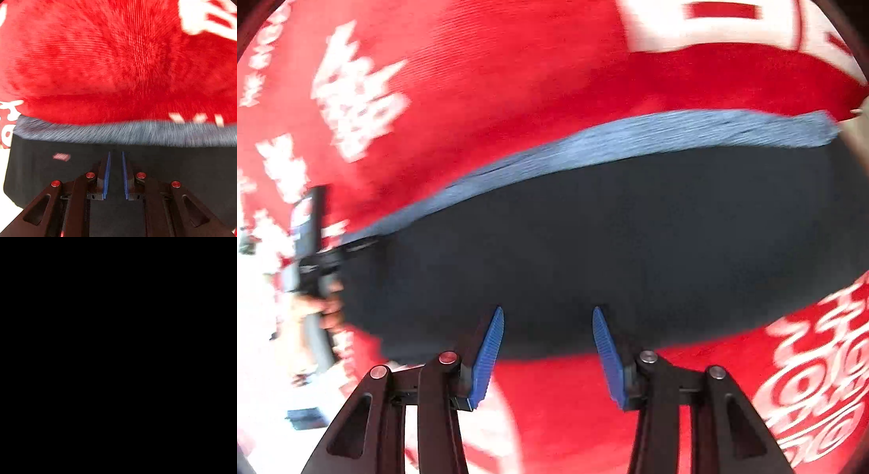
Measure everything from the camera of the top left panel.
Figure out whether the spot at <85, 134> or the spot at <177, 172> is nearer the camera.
The spot at <177, 172>
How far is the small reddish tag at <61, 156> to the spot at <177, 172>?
Approx. 14.4 centimetres
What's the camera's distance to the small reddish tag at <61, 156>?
Approx. 12.7 centimetres
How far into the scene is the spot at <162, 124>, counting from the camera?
Approx. 13.0 centimetres
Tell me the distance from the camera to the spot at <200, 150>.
Approx. 11.3 centimetres
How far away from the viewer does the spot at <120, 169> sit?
Approx. 11.6 centimetres
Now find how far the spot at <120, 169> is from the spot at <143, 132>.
Approx. 5.0 centimetres
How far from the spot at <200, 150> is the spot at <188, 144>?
Approx. 2.1 centimetres
